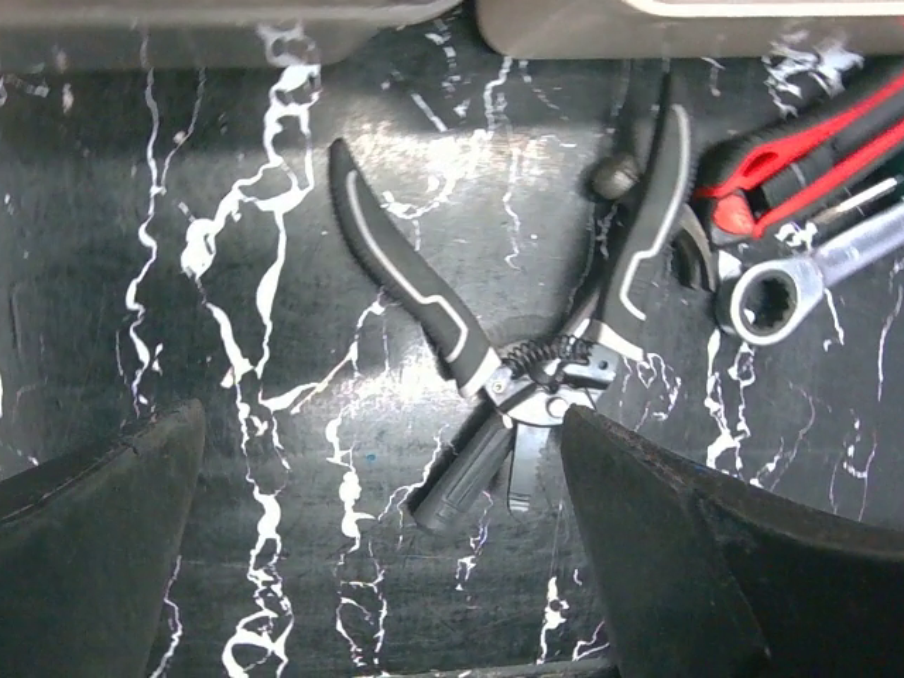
How far ahead, along the approach direction, is the silver wrench from the gripper fingers? Reply in plain English. About 10.4 centimeters.
Determine which is closer to the fingertips between the handle near 397,267 and the red utility knife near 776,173. Reply in plain English. Should be the handle.
What lateral correction lines the TCP up with the silver wrench? Reply in plain English. About 16.9 centimeters right, I think.
